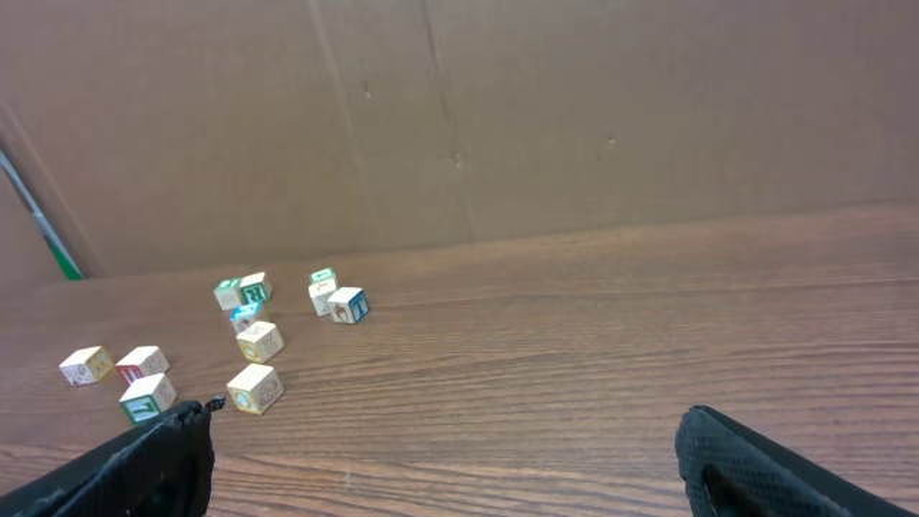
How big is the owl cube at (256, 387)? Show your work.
True size ≈ 4.3 cm
Edge pixels: (237, 407), (274, 370)
Size in pixels = √((274 - 237)² + (407 - 370)²) = 52 px
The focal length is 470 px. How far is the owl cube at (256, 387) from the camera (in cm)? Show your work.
Depth = focal length × true size / size in pixels = 470 × 4.3 / 52 = 38.9 cm
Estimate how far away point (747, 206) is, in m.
0.551
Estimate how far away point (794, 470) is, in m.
0.067
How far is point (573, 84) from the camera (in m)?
0.535
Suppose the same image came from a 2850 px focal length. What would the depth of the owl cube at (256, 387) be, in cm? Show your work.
Depth = focal length × true size / size in pixels = 2850 × 4.3 / 52 = 235.7 cm
